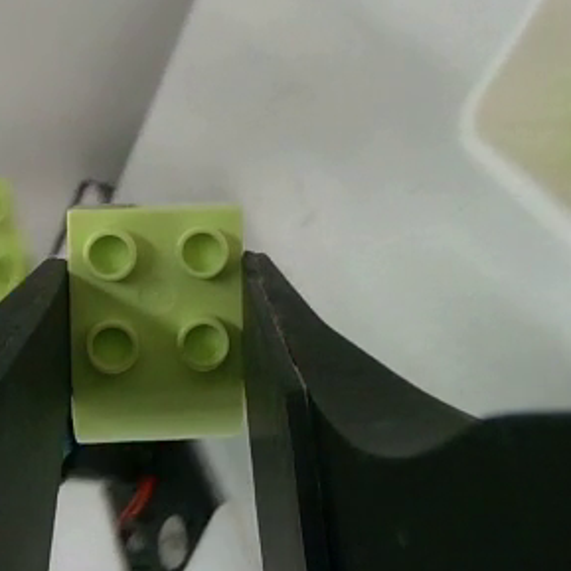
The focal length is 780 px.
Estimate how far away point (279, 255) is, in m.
0.45
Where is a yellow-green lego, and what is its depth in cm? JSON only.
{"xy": [155, 273], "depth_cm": 14.0}
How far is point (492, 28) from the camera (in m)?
0.34
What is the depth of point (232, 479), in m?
0.44
